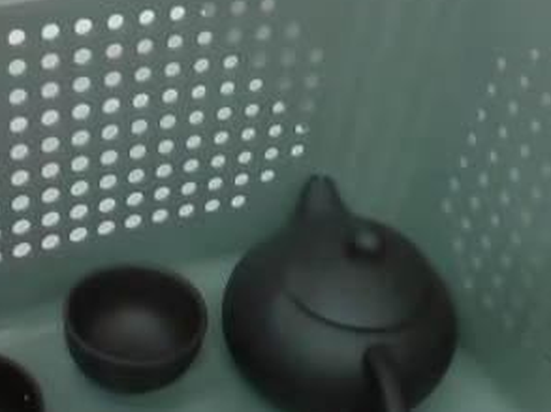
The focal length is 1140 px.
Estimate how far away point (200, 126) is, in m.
0.388
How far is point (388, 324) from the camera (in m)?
0.385
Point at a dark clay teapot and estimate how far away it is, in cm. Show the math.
Location: (337, 313)
Opposite edges: (255, 247), (426, 394)
Size in the image = sqrt((426 - 255)^2 + (394 - 247)^2) = 225 px
Real size ≈ 8.1 cm
Distance from the camera = focal length * real size / size in the image = 1140 * 8.1 / 225 = 41.0 cm
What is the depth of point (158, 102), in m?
0.370
